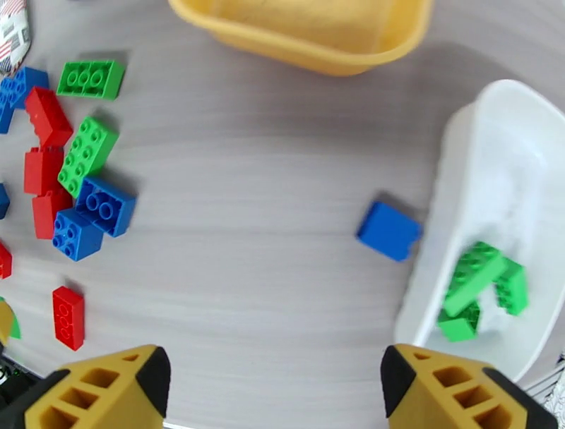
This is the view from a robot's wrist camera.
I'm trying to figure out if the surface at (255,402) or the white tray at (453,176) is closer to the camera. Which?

The white tray at (453,176).

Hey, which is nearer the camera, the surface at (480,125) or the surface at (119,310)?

The surface at (480,125).

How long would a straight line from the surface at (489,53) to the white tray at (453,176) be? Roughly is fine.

14 cm.

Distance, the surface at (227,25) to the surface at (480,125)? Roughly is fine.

15 cm.

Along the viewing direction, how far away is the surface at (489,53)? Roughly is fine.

18 cm.

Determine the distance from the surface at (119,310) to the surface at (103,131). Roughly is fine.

16 cm.

